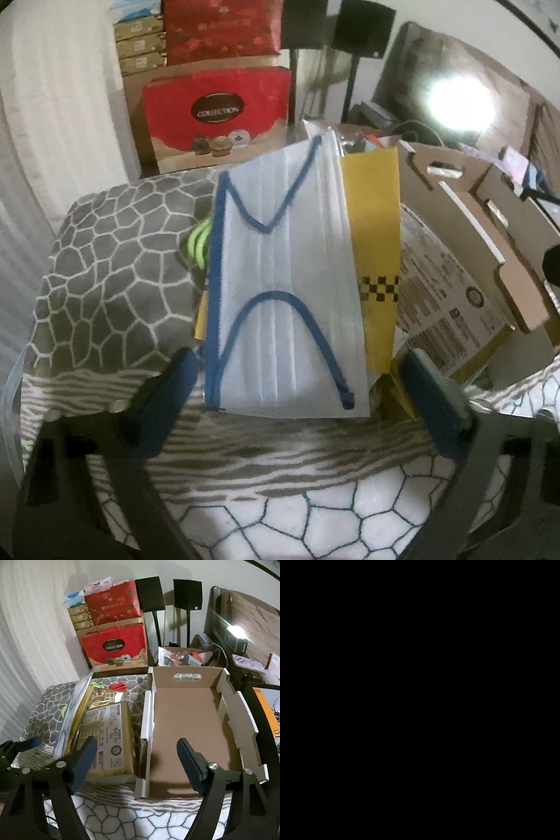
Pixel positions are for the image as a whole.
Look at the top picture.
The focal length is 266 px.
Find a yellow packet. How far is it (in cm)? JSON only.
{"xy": [381, 259], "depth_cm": 12.2}
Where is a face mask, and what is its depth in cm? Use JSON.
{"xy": [285, 276], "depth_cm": 14.3}
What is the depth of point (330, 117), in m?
0.983
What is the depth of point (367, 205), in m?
0.133
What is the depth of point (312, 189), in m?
0.151
